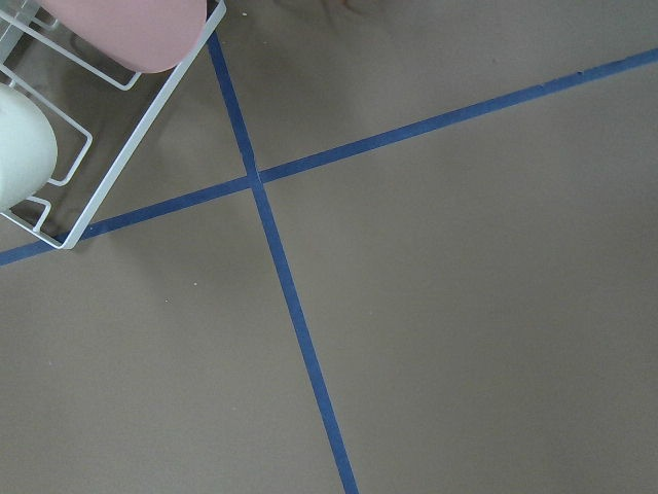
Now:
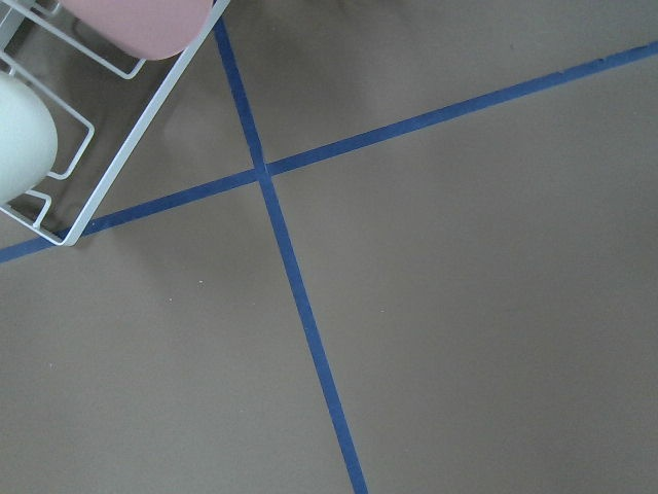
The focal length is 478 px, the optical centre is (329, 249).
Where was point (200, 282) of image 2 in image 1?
[195, 285]
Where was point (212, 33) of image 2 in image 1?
[205, 47]
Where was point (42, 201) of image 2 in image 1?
[42, 206]
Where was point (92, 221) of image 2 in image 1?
[90, 226]
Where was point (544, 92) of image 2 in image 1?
[524, 103]
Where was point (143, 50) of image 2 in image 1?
[139, 64]
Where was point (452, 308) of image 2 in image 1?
[437, 310]
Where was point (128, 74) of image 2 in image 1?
[124, 86]
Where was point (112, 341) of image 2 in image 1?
[109, 342]
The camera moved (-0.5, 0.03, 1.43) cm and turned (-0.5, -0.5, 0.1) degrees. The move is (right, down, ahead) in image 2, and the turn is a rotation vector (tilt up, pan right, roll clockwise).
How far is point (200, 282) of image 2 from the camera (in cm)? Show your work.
Same point in image 1: (195, 285)
Lens distortion: small
With the camera's turn undone = (195, 285) rotated by (0.5, 0.5, -0.1) degrees = (200, 281)
Disparity in y = 281 - 282 = -1 px, too small to triangulate
Depth by eye ≈ 35.4 cm
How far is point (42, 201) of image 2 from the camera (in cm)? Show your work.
Same point in image 1: (42, 206)
Lens distortion: small
With the camera's turn undone = (42, 206) rotated by (0.5, 0.5, -0.1) degrees = (47, 203)
Disparity in x = 47 - 42 = 5 px, too small to triangulate
Depth by eye ≈ 35.4 cm
